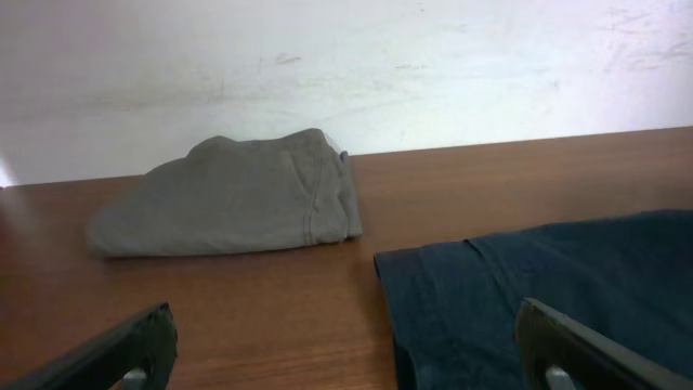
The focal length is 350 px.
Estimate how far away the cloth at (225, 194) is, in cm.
44.9
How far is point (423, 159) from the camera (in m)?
0.601
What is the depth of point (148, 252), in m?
0.397
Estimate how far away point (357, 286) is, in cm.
35.2
